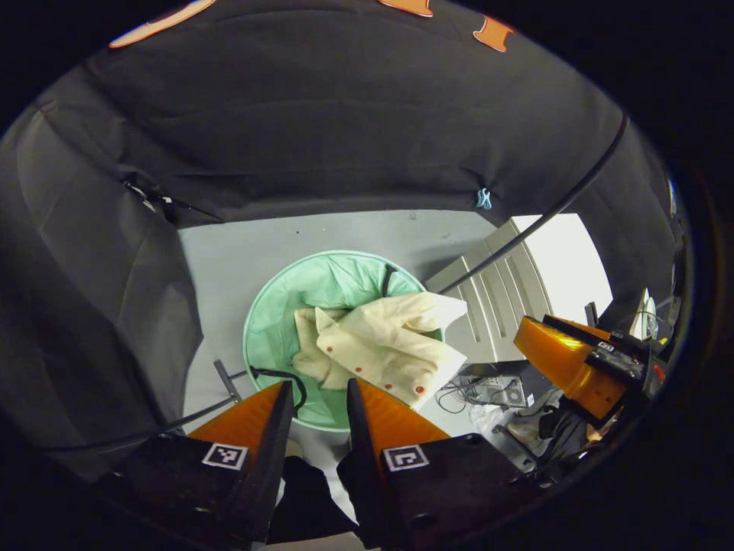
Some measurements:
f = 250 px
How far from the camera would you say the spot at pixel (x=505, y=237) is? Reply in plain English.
Relative to the camera, the spot at pixel (x=505, y=237) sits at a depth of 55.5 centimeters.

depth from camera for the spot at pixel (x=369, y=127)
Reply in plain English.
In camera coordinates, the spot at pixel (x=369, y=127) has a depth of 59.6 centimeters.

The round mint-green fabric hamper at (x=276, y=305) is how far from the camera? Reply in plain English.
The distance between the lens and the round mint-green fabric hamper at (x=276, y=305) is 45.4 centimeters.

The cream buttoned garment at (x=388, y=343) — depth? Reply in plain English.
The camera sees the cream buttoned garment at (x=388, y=343) at a depth of 44.1 centimeters.

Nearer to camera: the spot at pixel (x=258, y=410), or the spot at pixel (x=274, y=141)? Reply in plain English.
Between the spot at pixel (x=258, y=410) and the spot at pixel (x=274, y=141), the one that comes first in depth is the spot at pixel (x=258, y=410).

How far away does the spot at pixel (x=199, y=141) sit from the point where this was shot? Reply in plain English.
The distance between the lens and the spot at pixel (x=199, y=141) is 48.0 centimeters.

